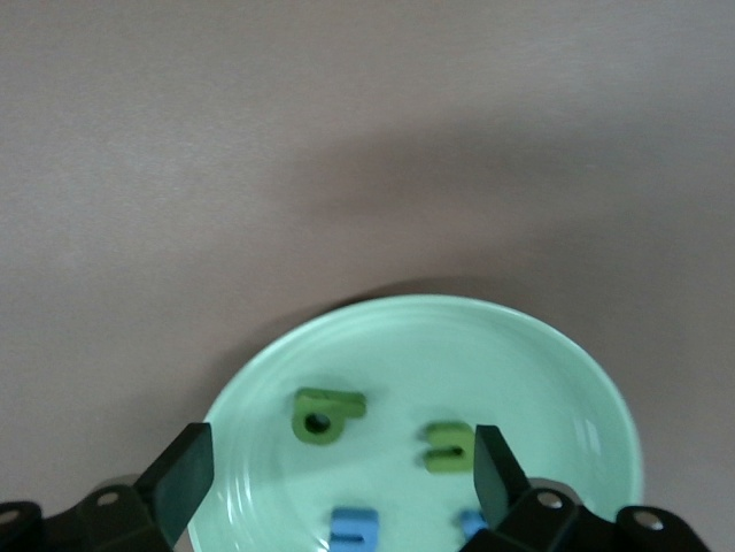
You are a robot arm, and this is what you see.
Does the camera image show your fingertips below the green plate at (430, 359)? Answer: yes
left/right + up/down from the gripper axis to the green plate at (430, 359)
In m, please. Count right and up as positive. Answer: 0.037, 0.023
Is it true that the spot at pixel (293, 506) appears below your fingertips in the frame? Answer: yes
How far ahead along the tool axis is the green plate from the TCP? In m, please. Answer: 0.040
